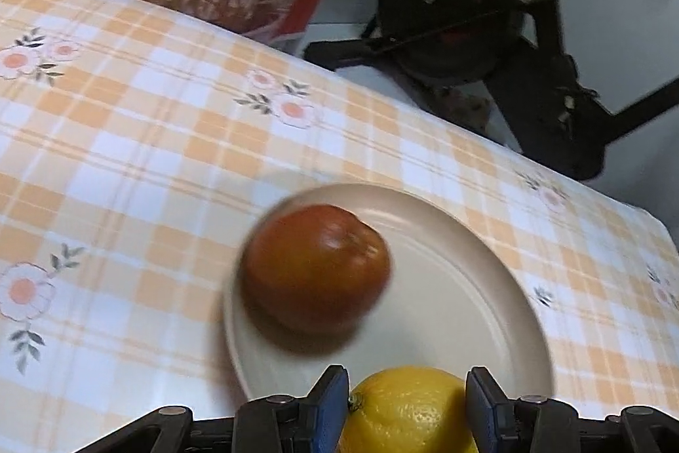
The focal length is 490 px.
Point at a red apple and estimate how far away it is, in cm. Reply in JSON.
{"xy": [317, 277], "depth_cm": 20.8}
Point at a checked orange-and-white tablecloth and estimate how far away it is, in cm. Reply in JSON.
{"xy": [86, 185], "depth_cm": 22.2}
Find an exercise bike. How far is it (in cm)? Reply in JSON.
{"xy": [480, 35], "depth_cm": 119.9}
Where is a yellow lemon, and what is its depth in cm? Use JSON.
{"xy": [415, 428], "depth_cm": 15.3}
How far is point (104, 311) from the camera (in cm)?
19.5
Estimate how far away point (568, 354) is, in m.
0.348
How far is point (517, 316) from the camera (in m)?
0.312
